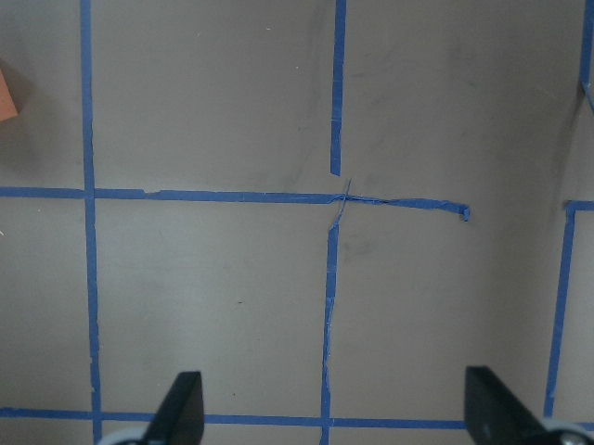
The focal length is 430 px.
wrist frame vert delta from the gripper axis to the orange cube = Up 5.7 inches.
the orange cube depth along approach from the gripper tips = 10.5 inches.
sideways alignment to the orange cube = Left 11.6 inches.
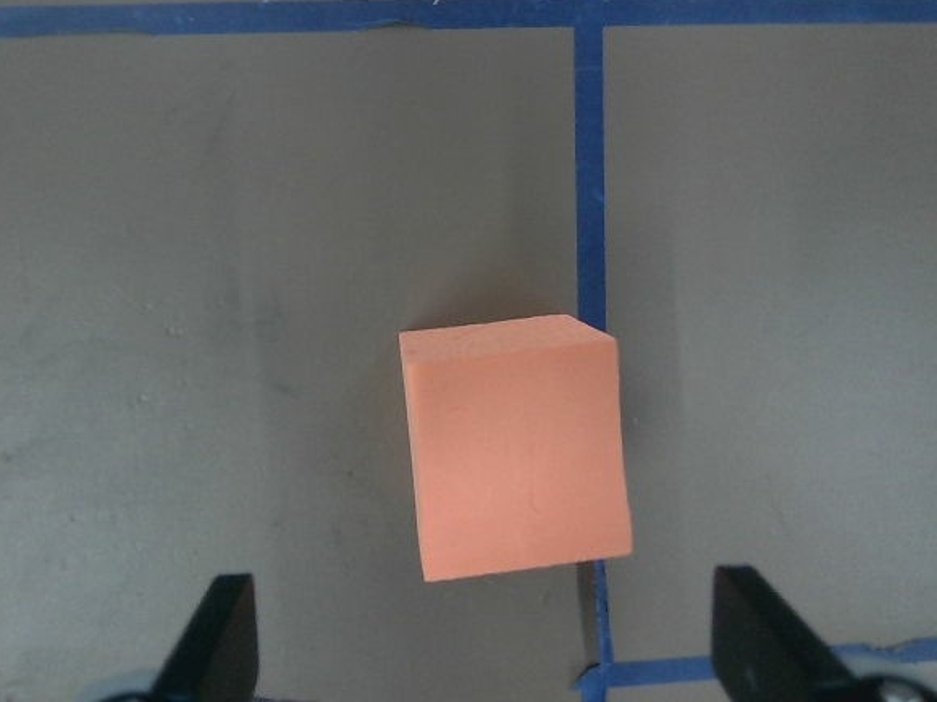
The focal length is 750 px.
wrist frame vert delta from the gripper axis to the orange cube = Up 1.2 inches.
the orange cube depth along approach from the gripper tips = 1.7 inches.
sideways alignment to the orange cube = Right 0.4 inches.
